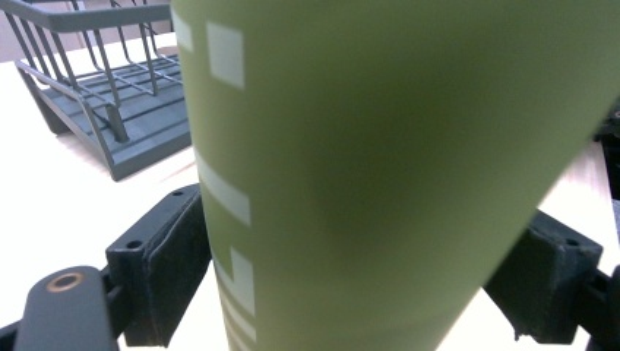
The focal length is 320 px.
1. Can you tell how far the spot at (208, 275) is from the camera?
16.4 cm
2. Please tell me the depth of the spot at (196, 177) as seen from the camera.
22.5 cm
3. The spot at (107, 164) and the spot at (132, 119): distance?
4.7 cm
4. Looking at this photo, what's the depth of the spot at (107, 164)?
20.6 cm
5. Order the spot at (163, 95) and the spot at (28, 182) by distance to the camera: which is closest?
the spot at (28, 182)
6. Need the camera-distance difference: the spot at (132, 119) minus the spot at (87, 277).
17.7 cm
